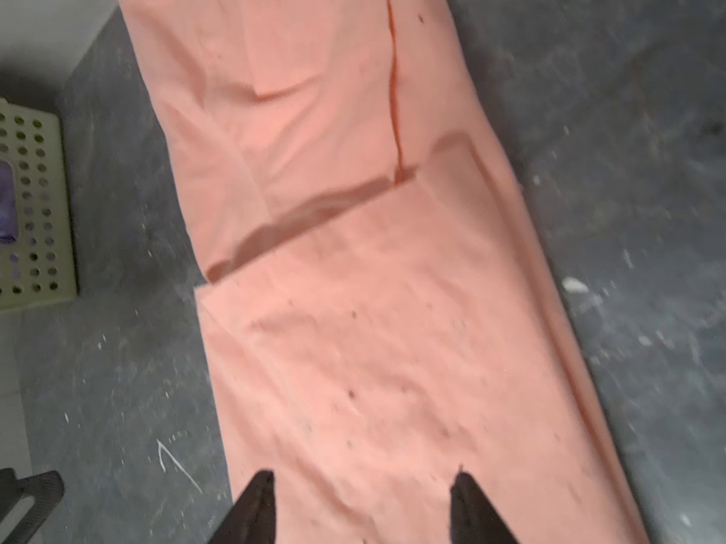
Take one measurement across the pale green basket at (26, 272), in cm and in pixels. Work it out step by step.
Physical span ≈ 19.4 cm
Edges: (12, 105), (20, 309)
Apparent span = sqrt((20 - 12)^2 + (309 - 105)^2) = 204 px
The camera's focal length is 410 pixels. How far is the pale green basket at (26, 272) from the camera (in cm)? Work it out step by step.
Distance from the camera = focal length * physical span / apparent span = 410 * 19.4 / 204 = 39.0 cm
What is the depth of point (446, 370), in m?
0.199
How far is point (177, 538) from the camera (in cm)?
35.7
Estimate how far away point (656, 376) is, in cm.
16.2
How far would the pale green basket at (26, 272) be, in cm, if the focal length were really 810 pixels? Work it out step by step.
Distance from the camera = focal length * physical span / apparent span = 810 * 19.4 / 204 = 77.0 cm
